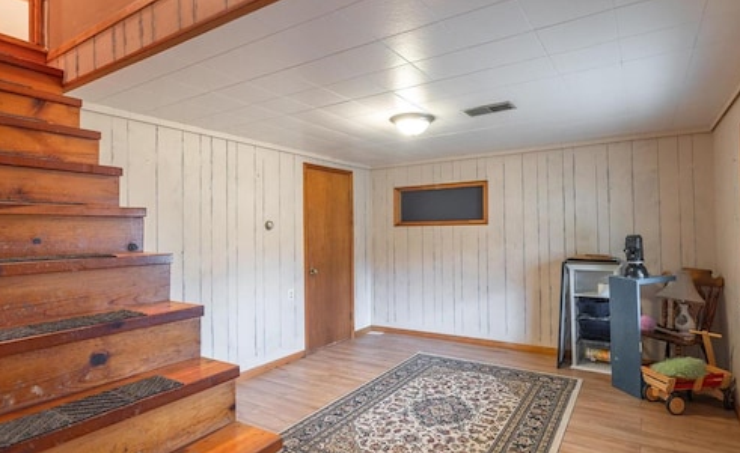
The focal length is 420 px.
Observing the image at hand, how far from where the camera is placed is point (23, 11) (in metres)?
3.00

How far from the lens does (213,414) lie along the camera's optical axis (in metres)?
1.48

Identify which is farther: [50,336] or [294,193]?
[294,193]

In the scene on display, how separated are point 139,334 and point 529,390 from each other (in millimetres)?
3119

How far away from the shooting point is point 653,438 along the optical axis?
8.60ft

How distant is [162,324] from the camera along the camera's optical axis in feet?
5.08

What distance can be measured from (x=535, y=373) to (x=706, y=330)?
1.44 metres

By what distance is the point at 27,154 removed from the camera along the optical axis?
1.94 metres

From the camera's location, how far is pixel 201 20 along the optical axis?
1.86 metres

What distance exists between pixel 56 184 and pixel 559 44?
2.38m

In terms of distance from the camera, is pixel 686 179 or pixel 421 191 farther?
pixel 421 191

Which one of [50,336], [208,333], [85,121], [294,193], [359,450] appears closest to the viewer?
[50,336]

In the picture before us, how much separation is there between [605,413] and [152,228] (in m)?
3.75

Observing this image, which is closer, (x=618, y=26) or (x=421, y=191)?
(x=618, y=26)

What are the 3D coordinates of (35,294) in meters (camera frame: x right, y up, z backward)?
(-1.13, -0.23, -1.45)

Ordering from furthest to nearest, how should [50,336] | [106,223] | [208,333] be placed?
[208,333]
[106,223]
[50,336]

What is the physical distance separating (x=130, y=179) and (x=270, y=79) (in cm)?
153

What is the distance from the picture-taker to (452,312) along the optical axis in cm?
519

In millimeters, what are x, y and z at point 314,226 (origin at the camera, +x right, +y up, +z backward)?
(-654, -11, -5012)

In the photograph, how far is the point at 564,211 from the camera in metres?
4.45

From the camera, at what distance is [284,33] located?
1.93m

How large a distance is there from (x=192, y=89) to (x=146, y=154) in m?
0.97

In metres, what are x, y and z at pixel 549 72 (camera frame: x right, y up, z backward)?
(1.04, 0.88, -2.41)
